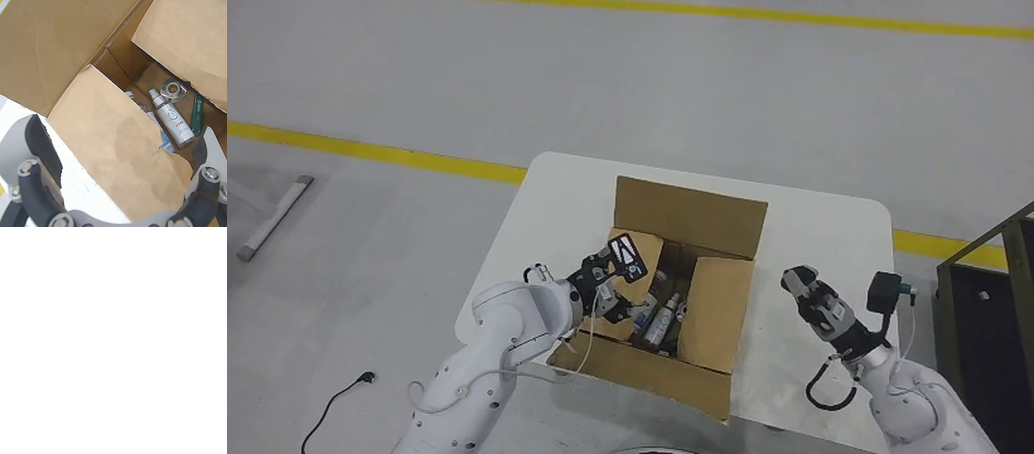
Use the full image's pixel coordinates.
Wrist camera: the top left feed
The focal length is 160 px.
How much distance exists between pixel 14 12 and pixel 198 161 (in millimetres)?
234

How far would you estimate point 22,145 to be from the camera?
0.287 feet

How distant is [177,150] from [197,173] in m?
0.262

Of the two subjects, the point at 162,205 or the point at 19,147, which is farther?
the point at 162,205

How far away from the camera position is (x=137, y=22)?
255 millimetres

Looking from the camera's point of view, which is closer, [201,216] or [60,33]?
[201,216]

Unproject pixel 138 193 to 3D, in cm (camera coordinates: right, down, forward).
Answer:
(3.2, 10.2, 19.5)

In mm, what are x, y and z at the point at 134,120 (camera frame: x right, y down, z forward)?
(29, 9, 209)

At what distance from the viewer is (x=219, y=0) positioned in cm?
19.0

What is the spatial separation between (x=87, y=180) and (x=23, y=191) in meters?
0.358

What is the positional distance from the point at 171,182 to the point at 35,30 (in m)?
0.248

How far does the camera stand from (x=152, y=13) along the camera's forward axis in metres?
0.227

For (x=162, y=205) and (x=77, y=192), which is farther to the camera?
(x=77, y=192)

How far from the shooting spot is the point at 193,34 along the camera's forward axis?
19.8 cm

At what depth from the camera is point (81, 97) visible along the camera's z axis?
0.803 ft

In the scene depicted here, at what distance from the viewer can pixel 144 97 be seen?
0.380 meters

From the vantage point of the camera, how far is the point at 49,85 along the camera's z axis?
0.241 m
